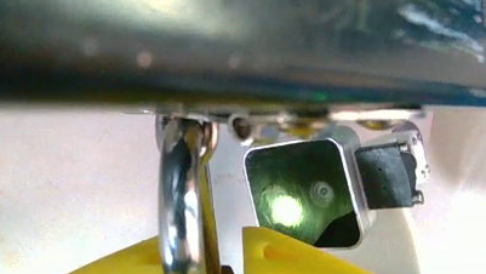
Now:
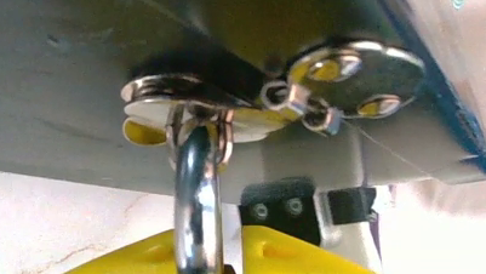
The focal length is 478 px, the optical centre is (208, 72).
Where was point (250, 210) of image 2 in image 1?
hidden
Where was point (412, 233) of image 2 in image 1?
[428, 246]
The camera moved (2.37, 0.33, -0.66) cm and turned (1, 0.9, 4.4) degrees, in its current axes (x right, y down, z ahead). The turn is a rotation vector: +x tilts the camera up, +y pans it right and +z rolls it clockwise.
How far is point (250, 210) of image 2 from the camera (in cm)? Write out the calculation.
Same point in image 1: hidden, so can't triangulate
Depth: about 22.5 cm
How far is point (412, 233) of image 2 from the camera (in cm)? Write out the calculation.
Same point in image 1: (428, 246)
Lens distortion: small
Corrected for the turn = (428, 246) rotated by (-1, -0.9, -4.4) degrees = (433, 237)
Parallax in x = 433 - 412 = 21 px
Pixels from centre = 433 - 208 = 225 px
Depth = (focal length * move right - pixels from centre * move ahead) / parallax = (478 * 2.37 - 225 * (-0.66)) / 21 = (1132.86 - (-148.5)) / 21 = 1281.36 / 21 = 61.0 cm
